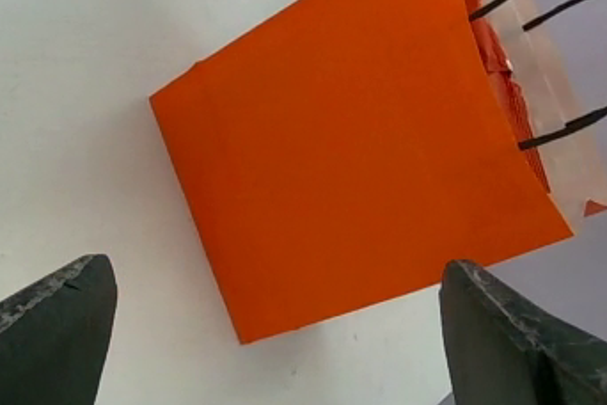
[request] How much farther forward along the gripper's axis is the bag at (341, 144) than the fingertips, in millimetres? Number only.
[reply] 224
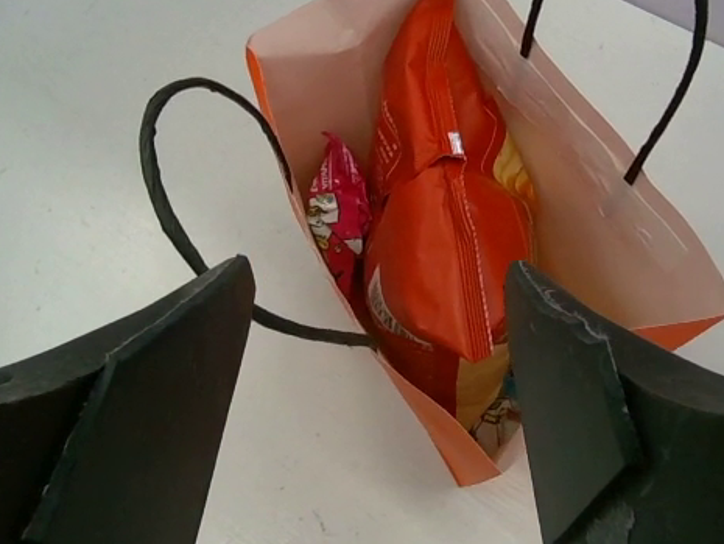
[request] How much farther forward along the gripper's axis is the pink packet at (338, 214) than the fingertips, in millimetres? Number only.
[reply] 121
